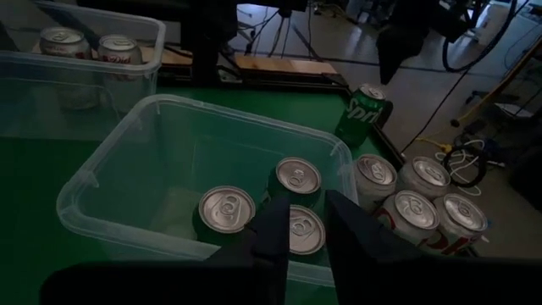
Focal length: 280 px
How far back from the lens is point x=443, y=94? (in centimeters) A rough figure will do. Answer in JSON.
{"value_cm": 293}
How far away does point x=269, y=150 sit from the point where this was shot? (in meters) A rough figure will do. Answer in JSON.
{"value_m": 0.36}
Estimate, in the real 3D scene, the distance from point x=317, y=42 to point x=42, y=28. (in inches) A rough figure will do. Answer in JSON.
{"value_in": 120}
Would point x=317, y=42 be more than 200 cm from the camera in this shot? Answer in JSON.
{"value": true}
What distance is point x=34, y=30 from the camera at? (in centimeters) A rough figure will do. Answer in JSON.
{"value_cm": 45}
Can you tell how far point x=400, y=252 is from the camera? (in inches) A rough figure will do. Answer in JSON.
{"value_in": 2}
